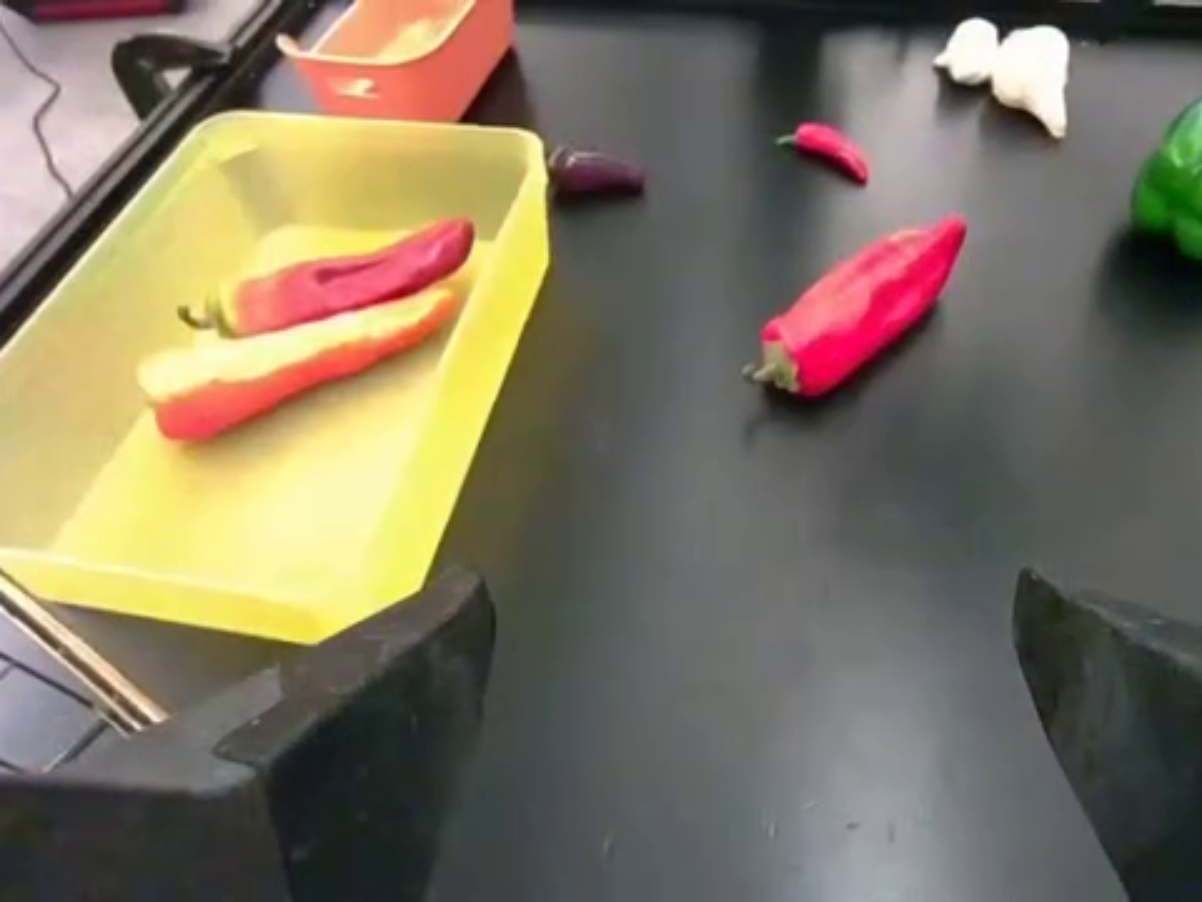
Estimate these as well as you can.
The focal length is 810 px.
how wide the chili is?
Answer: 4.5 cm
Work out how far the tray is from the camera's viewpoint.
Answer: 33.1 cm
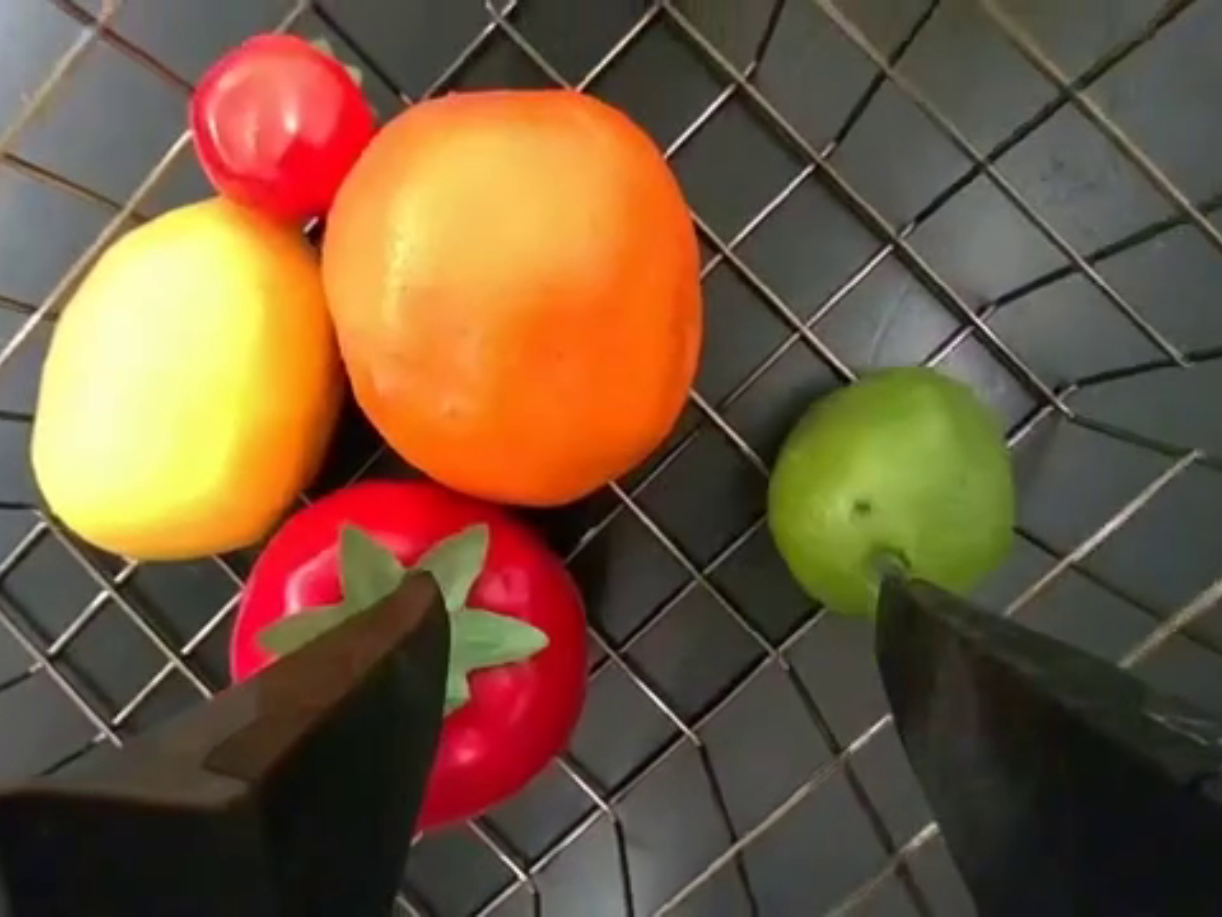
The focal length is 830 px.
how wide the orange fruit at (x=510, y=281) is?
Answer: 6.5 cm
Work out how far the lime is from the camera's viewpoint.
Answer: 14.6 cm
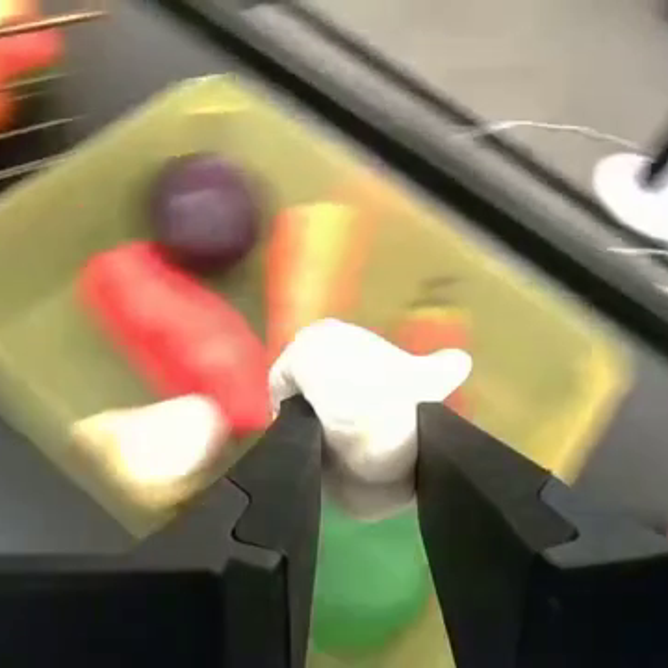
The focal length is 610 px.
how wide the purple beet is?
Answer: 5.8 cm
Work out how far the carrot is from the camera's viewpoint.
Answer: 30.3 cm
